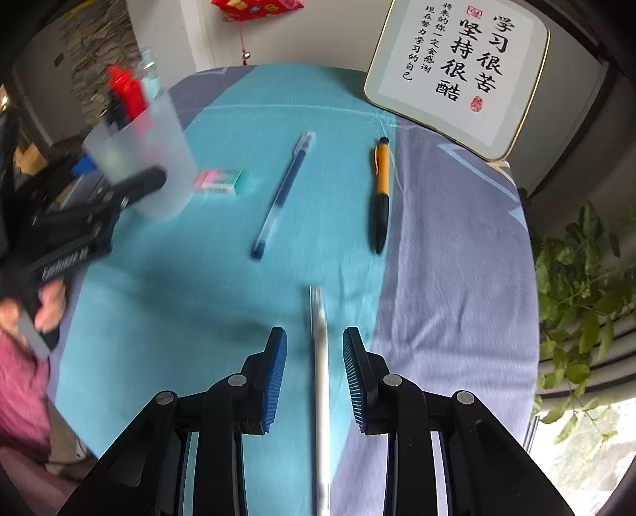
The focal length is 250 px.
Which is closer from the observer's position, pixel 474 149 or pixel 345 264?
pixel 345 264

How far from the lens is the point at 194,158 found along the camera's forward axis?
210mm

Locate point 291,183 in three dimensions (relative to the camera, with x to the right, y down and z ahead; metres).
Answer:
(-0.020, -0.072, 0.190)

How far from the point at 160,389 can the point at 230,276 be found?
0.09 m

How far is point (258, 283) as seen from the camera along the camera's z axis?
15.5 centimetres

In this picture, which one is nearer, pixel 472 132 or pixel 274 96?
pixel 472 132

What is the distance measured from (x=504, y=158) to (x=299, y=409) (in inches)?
12.44

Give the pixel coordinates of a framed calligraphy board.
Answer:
(461, 68)

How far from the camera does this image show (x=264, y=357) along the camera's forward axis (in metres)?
0.09

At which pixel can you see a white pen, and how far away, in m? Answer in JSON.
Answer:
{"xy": [320, 357], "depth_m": 0.133}

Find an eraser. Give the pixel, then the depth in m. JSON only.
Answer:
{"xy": [219, 181], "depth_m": 0.181}

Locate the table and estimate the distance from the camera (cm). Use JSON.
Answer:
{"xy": [199, 318], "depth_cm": 14.4}

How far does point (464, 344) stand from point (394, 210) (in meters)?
0.11

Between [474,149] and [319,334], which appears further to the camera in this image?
[474,149]

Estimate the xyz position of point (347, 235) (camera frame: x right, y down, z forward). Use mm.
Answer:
(22, -25, 170)

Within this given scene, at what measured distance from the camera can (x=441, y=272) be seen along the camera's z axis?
0.16 m

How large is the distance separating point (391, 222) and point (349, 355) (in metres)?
0.11

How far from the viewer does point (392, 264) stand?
0.16m

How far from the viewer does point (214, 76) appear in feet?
1.04

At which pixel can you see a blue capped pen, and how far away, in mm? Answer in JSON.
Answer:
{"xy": [282, 195], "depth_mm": 185}

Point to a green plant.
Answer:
[584,302]

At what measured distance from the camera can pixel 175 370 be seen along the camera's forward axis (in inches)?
5.10

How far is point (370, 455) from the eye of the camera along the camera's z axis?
110 mm
